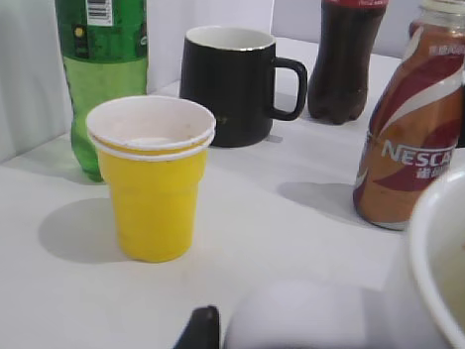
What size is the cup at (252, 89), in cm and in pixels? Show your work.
Real size ≈ 11.1 cm
Endpoints: (180, 83), (306, 94)
Size in pixels = √((306 − 180)² + (94 − 83)²) = 126 px
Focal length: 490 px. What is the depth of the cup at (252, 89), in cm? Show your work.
Depth = focal length × real size / size in pixels = 490 × 11.1 / 126 = 43.2 cm
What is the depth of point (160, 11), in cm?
52.3
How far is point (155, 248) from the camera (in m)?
0.294
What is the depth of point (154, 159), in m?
0.250
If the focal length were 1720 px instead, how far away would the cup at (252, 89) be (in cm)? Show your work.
Depth = focal length × real size / size in pixels = 1720 × 11.1 / 126 = 151.5 cm
